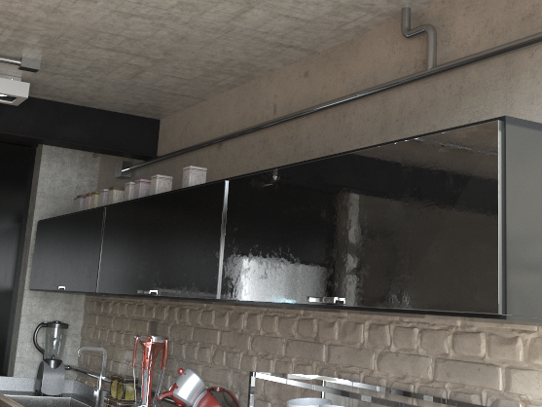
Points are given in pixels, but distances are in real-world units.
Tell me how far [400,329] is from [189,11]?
4.08 feet

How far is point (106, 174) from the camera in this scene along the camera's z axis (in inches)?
212

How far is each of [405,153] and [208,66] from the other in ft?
5.31

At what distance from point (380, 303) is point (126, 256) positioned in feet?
6.04

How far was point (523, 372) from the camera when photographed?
2.28 metres

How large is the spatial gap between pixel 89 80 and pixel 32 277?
169 cm

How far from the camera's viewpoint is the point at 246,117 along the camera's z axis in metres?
3.77

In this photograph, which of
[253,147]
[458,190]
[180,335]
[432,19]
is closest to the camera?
[458,190]

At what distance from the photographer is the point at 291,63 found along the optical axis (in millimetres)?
3476

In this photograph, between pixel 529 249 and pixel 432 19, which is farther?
pixel 432 19

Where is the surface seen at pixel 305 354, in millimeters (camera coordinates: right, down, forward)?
(115, 527, 3153)

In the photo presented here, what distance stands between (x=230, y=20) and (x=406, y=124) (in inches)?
28.3

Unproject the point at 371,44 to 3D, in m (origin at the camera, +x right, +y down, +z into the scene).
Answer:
(0.35, -0.55, 3.00)

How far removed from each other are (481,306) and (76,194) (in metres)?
3.96

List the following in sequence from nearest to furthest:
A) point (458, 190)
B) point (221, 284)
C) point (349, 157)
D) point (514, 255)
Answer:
point (514, 255)
point (458, 190)
point (349, 157)
point (221, 284)

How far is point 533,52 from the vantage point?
7.69ft

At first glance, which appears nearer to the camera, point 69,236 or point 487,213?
point 487,213

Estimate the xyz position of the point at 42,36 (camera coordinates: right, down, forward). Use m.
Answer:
(-0.90, -0.65, 3.30)

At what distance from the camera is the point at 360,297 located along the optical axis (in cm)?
225

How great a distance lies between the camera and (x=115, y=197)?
14.0ft

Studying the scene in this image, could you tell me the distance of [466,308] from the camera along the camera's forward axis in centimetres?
192

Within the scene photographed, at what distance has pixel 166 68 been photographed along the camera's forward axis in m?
3.66

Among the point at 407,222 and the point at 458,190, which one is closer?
the point at 458,190
